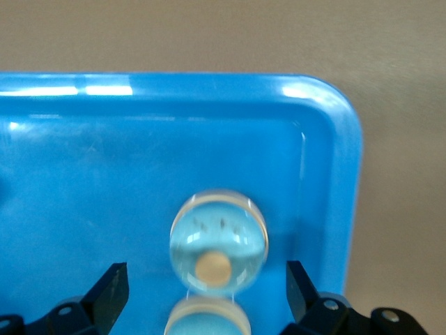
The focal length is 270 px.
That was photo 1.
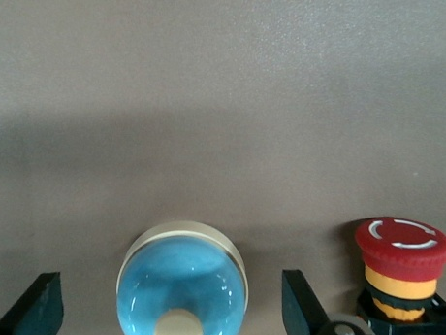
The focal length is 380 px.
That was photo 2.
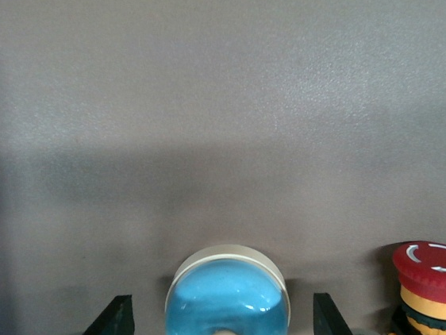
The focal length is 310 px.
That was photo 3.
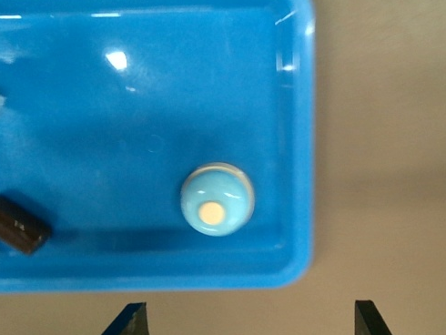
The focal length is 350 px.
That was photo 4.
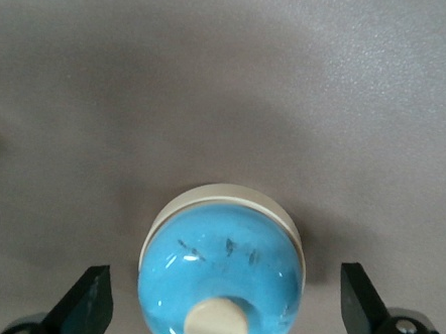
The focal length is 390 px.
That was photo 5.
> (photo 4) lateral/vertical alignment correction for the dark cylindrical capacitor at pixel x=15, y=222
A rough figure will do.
The move is 9 inches left and 0 inches up.
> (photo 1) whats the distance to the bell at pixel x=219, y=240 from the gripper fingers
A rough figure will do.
It's 1 inch.
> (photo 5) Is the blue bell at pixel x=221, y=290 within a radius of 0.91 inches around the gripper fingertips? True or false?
False
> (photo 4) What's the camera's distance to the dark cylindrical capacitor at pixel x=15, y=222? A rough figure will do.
12 inches or so.
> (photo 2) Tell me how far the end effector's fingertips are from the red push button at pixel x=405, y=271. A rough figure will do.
4 inches.
